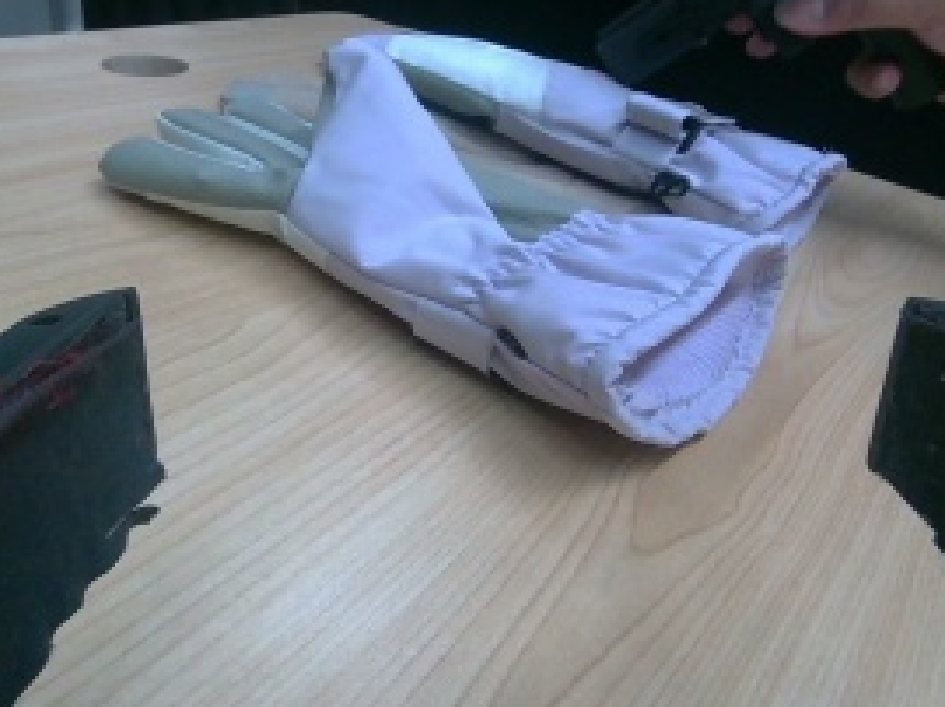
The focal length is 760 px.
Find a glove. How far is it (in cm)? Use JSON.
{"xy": [743, 180], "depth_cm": 31.4}
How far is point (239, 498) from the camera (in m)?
0.172
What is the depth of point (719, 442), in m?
0.213
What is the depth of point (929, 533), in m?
0.190
